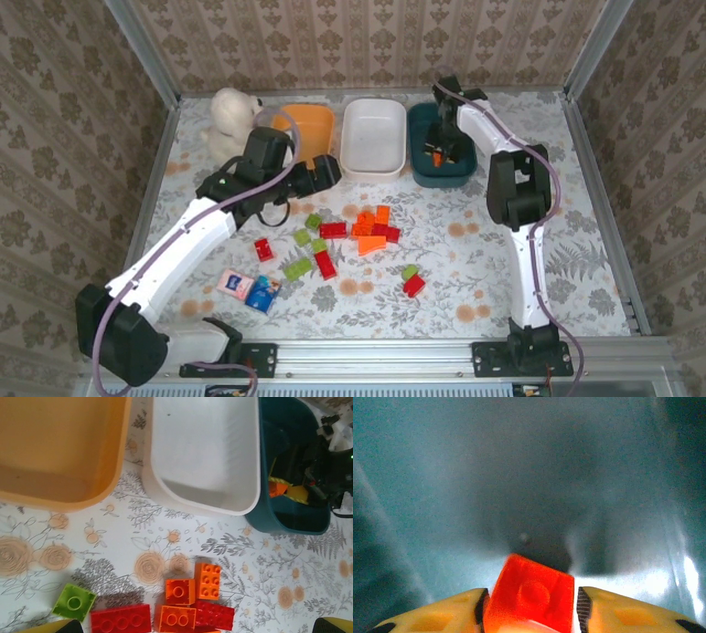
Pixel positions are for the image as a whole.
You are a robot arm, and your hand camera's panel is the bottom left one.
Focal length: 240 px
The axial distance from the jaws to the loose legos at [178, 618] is 0.15 meters.
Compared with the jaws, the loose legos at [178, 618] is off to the left.
